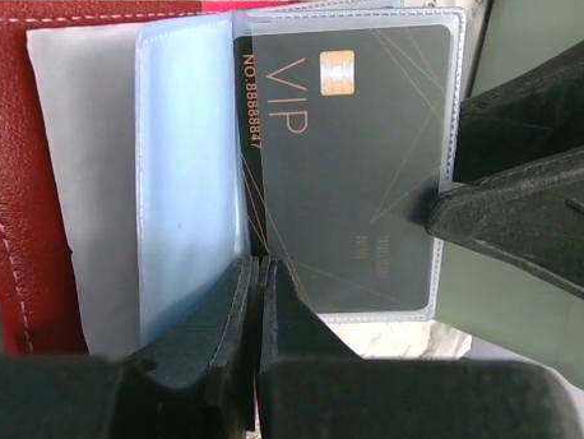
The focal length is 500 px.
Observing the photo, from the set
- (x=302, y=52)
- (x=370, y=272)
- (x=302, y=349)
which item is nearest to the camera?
(x=302, y=349)

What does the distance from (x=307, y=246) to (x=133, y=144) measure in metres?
0.066

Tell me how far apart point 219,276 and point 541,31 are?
30.3 centimetres

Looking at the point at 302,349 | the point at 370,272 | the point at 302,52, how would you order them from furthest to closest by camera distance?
the point at 370,272
the point at 302,52
the point at 302,349

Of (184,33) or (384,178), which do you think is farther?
(384,178)

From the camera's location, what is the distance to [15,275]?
0.286 feet

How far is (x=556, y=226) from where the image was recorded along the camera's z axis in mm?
136

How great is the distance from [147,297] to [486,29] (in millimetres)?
341

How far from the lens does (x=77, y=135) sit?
0.088 m

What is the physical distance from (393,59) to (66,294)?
0.301 ft

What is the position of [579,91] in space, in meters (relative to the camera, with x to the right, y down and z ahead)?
(0.090, -0.040, 0.157)

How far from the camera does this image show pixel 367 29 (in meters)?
0.120

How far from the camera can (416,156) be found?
0.135 meters

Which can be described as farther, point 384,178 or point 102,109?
point 384,178

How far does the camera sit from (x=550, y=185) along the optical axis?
0.419ft

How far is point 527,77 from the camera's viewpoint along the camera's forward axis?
0.160 m

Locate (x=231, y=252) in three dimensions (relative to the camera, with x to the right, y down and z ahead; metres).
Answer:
(-0.016, 0.009, 0.134)

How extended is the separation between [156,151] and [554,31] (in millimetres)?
320

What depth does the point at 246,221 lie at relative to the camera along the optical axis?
0.140 m

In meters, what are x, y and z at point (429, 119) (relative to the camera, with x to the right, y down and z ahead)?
(0.036, -0.026, 0.131)

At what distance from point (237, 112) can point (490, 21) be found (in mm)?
295

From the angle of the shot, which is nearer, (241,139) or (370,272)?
(241,139)

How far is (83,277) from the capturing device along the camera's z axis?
0.316 ft
